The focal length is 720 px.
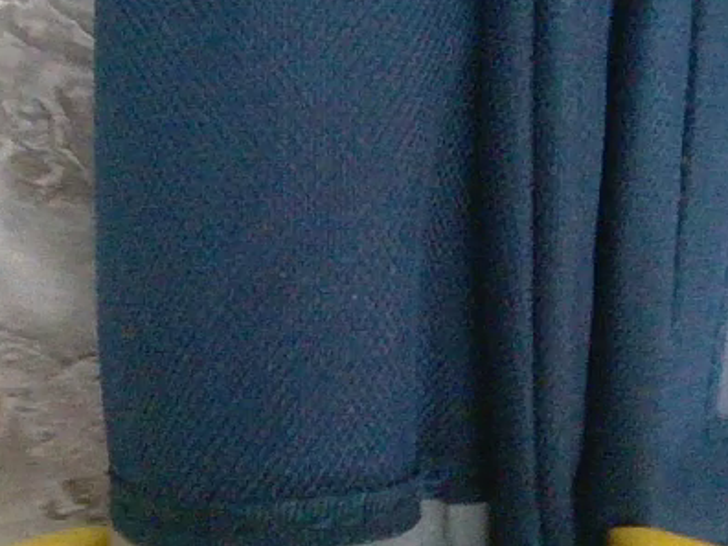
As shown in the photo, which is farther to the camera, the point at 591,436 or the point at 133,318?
the point at 591,436

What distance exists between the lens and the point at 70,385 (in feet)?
0.362

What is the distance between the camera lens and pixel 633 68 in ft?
0.317

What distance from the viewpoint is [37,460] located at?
10.8cm

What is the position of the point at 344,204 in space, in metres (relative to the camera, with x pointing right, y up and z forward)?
(-0.002, 0.007, 0.075)

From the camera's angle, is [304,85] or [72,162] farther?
[72,162]

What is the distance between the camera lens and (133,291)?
7.3 cm

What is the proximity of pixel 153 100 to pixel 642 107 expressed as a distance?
0.063 meters

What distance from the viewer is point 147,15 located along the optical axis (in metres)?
0.071

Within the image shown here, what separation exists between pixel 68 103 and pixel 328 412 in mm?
68

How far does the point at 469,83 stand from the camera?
0.084m

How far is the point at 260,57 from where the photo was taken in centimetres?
7.1

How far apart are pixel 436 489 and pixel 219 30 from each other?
0.057m

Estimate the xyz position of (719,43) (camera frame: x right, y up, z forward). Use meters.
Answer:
(0.054, 0.035, 0.111)

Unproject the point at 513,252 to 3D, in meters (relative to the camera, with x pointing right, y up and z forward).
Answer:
(0.018, 0.002, 0.086)

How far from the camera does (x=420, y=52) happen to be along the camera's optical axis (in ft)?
0.257

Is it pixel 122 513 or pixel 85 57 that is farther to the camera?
pixel 85 57

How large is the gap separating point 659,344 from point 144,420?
67mm

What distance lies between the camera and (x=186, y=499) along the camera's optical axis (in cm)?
7.2

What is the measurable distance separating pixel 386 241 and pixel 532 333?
0.077ft
